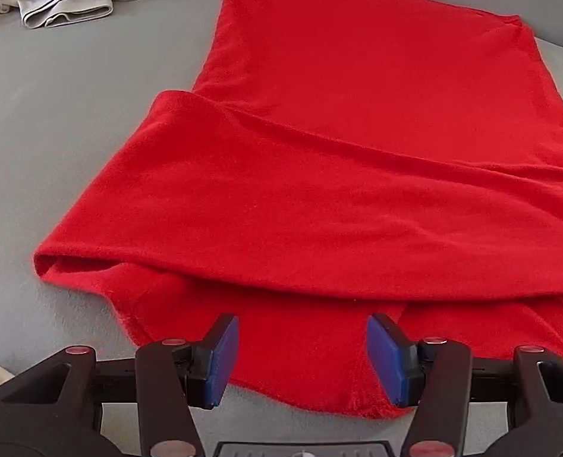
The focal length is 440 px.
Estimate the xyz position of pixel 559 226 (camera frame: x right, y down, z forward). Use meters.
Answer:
(0.187, -0.001, 0.256)

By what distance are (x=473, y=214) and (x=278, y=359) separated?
6.00 inches

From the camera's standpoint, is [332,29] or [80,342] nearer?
[80,342]

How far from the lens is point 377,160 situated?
0.278 meters

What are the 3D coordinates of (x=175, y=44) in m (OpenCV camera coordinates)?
(-0.102, -0.173, 0.385)

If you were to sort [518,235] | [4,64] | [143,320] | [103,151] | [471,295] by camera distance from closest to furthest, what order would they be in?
[143,320], [471,295], [518,235], [103,151], [4,64]

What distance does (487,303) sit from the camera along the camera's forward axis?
214 millimetres

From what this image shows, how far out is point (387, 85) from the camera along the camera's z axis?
373 mm

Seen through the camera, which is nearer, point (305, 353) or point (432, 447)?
point (432, 447)

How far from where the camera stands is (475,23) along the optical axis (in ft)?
1.588

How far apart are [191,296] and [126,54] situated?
27.7 cm

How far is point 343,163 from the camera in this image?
0.893 ft

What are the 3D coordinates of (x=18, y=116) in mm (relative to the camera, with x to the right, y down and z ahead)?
(-208, -86, 296)

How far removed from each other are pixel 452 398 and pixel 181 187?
18.8 centimetres

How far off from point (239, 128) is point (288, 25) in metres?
0.212

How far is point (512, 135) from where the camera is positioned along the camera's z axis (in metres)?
0.345

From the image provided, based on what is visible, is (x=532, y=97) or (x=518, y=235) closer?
(x=518, y=235)

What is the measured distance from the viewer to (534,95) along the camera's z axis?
0.398m

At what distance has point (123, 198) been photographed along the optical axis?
0.220 metres

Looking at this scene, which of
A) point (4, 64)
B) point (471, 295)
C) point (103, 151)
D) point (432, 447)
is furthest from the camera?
point (4, 64)

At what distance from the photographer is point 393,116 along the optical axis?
1.110 feet

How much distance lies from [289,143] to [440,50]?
10.39 inches

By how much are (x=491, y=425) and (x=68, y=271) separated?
0.670 ft
